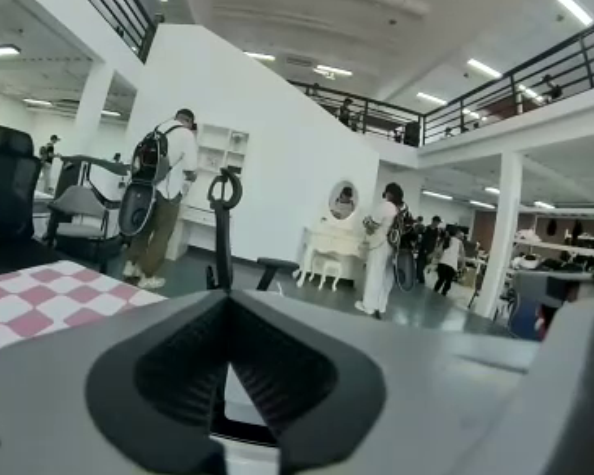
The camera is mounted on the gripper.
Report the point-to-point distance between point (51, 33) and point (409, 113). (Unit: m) 7.36m
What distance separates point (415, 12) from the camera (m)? 4.74m
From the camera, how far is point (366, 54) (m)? 6.83m
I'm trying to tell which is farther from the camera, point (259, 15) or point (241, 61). point (259, 15)
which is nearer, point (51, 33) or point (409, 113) point (51, 33)
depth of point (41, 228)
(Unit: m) 1.81m
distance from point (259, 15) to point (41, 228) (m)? 7.68m
